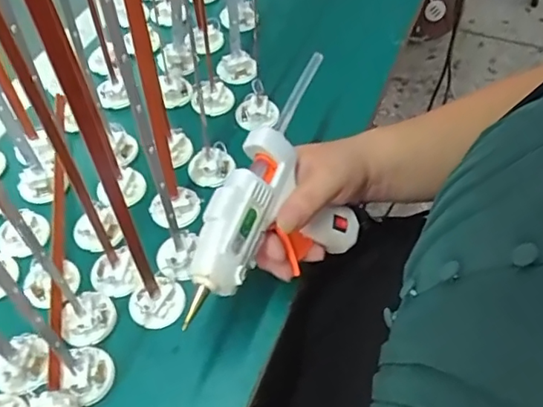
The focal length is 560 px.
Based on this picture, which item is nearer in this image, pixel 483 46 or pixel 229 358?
pixel 229 358

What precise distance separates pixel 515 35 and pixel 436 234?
1.59 metres

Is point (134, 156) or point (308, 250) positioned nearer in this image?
point (308, 250)

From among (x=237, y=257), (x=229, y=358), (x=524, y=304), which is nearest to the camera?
(x=524, y=304)

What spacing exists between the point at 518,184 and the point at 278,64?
317 millimetres

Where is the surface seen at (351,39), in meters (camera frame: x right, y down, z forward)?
(0.081, -0.166, 0.567)

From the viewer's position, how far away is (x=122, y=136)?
1.570ft

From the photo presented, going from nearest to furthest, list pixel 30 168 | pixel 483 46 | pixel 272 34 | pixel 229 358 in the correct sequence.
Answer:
pixel 229 358 < pixel 30 168 < pixel 272 34 < pixel 483 46

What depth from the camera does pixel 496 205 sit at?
11.16 inches

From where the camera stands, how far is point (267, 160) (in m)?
0.37

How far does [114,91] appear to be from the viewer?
512 millimetres

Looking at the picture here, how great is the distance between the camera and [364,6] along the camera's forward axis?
0.60m

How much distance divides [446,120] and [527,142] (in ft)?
0.47

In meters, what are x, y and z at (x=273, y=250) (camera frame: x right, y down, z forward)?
(0.001, 0.031, 0.362)

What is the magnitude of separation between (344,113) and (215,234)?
22.5 cm

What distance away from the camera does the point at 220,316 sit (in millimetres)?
395

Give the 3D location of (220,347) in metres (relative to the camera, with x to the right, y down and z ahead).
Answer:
(-0.035, 0.099, 0.384)

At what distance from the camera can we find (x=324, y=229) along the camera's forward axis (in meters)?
0.39

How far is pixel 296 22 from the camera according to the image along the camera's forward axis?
585mm

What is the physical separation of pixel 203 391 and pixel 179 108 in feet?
0.86

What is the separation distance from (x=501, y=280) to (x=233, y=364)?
0.20 m

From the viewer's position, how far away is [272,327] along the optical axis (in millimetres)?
392

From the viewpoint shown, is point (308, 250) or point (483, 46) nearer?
point (308, 250)
